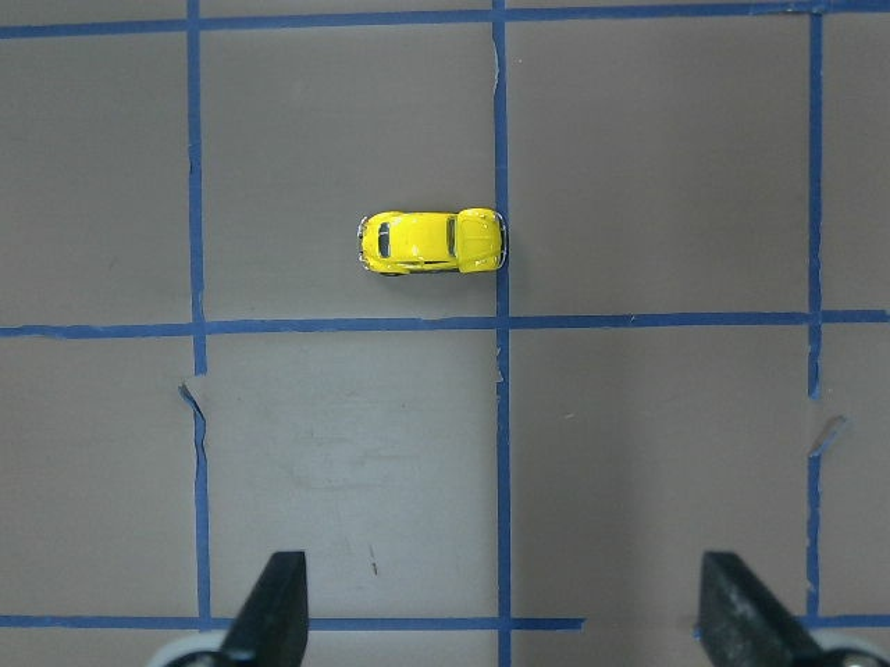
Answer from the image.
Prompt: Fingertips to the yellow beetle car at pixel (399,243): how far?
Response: 13.2 inches

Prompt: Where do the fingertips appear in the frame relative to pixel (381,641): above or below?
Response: above

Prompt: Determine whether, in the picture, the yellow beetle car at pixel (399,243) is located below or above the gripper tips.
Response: above

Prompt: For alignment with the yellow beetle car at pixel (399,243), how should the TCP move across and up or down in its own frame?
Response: 2.0 inches left, 3.5 inches up

